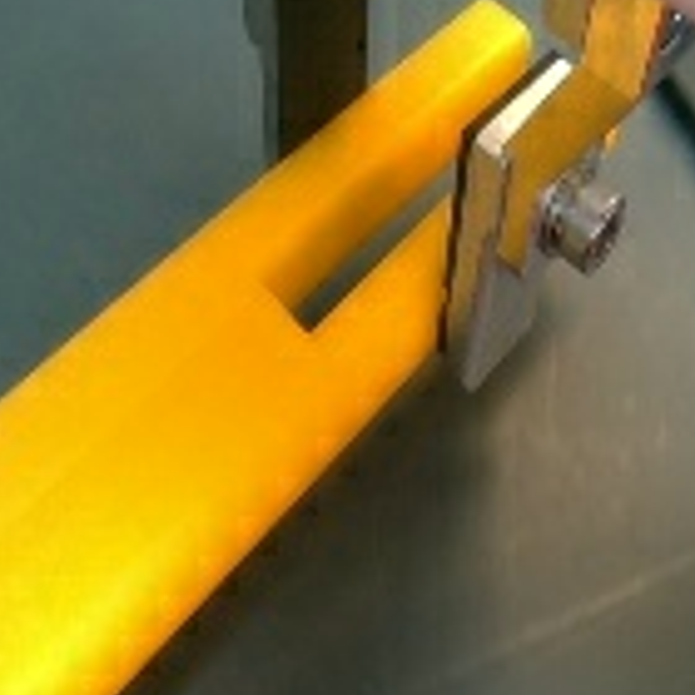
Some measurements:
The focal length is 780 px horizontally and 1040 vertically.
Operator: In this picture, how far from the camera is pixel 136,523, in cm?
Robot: 10.8 centimeters
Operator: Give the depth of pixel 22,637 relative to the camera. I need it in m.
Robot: 0.100 meters
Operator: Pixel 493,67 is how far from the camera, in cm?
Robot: 16.0 centimeters
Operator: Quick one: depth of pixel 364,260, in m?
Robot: 0.175 meters
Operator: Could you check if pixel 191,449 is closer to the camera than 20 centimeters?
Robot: Yes
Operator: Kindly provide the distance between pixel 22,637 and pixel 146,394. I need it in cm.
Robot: 3.2 centimeters
